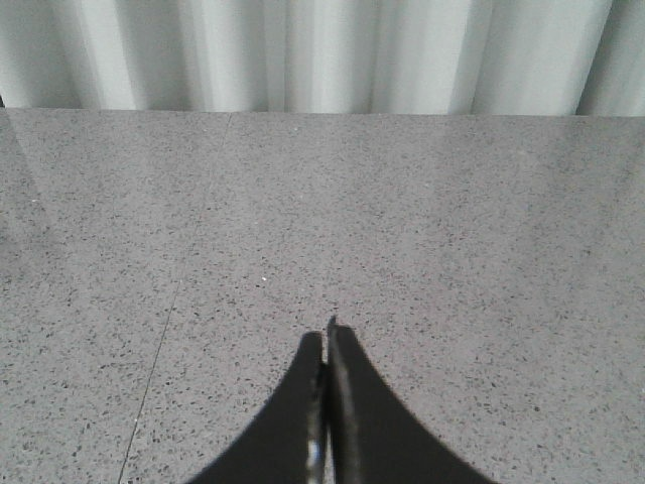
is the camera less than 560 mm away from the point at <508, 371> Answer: yes
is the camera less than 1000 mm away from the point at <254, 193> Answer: yes
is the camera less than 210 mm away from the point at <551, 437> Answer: no
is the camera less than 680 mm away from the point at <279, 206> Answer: yes
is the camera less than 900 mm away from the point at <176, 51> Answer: yes
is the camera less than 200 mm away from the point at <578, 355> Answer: no
